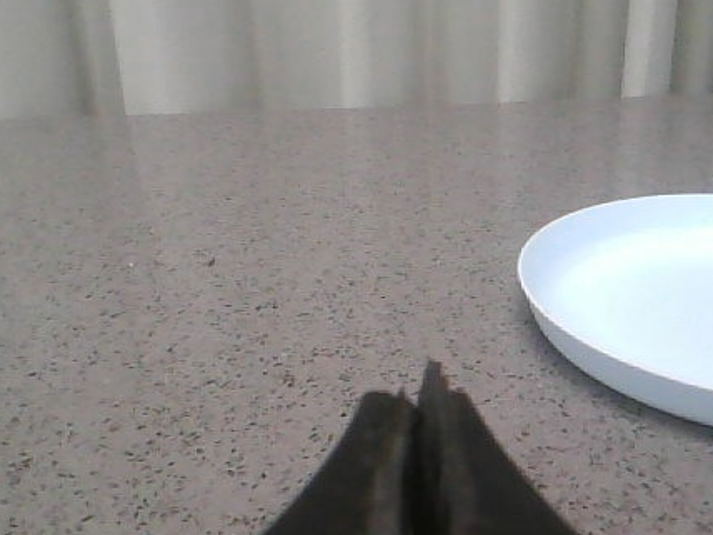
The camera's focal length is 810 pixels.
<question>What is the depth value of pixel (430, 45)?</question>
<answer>roughly 68 cm</answer>
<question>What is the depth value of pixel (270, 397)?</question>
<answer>roughly 29 cm</answer>
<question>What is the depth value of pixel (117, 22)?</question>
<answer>roughly 67 cm</answer>
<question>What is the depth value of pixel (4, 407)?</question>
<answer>roughly 29 cm</answer>
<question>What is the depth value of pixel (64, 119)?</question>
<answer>roughly 70 cm</answer>
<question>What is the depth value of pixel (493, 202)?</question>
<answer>roughly 46 cm</answer>
